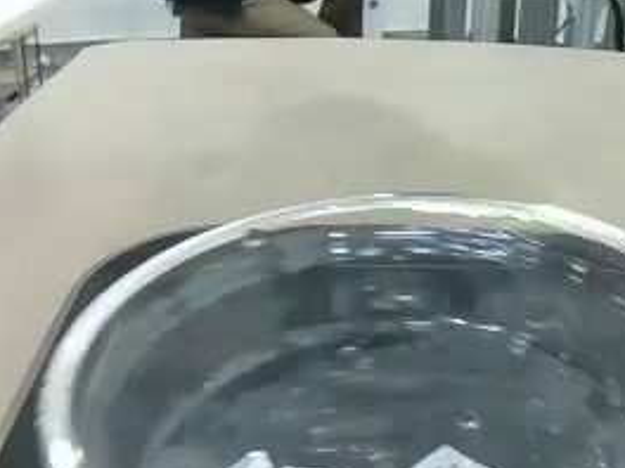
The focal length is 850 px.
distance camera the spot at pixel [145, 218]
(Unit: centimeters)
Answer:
about 39.9 centimeters
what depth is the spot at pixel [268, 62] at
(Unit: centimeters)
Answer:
about 66.1 centimeters
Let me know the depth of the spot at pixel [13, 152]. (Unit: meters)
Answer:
about 0.489 meters
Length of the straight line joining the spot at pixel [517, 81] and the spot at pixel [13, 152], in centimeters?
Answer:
about 35.5 centimeters
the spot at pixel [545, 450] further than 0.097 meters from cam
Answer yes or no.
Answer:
yes
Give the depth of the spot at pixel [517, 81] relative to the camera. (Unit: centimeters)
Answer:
about 61.1 centimeters
